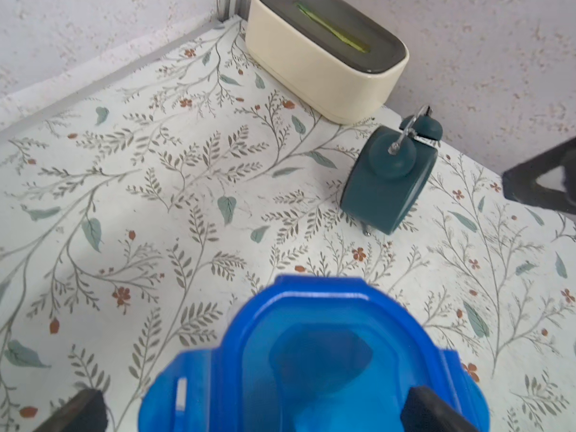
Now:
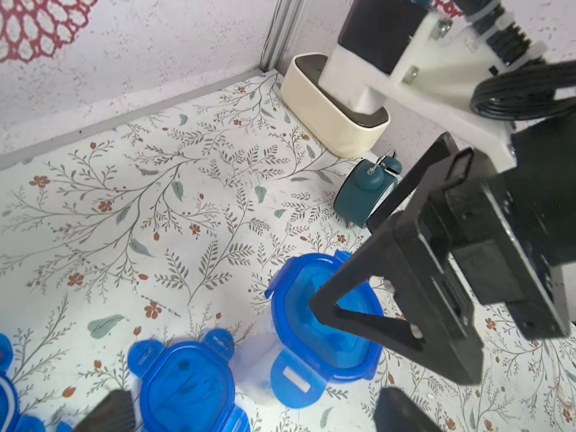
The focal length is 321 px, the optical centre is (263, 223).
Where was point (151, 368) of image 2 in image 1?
out of view
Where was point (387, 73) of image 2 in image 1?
moved
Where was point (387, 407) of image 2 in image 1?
on the gripper
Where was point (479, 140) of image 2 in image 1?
moved
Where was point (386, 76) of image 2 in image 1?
moved
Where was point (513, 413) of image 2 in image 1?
out of view
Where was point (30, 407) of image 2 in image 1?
out of view
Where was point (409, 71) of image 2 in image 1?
moved
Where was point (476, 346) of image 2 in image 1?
moved
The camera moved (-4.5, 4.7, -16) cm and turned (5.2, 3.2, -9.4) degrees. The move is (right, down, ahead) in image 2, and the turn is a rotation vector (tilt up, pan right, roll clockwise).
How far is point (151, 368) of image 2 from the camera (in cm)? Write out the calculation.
In image 1: out of view, so can't triangulate
Depth ≈ 29.4 cm
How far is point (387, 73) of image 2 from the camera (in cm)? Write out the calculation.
In image 1: it moved, so can't triangulate
Depth ≈ 13.4 cm
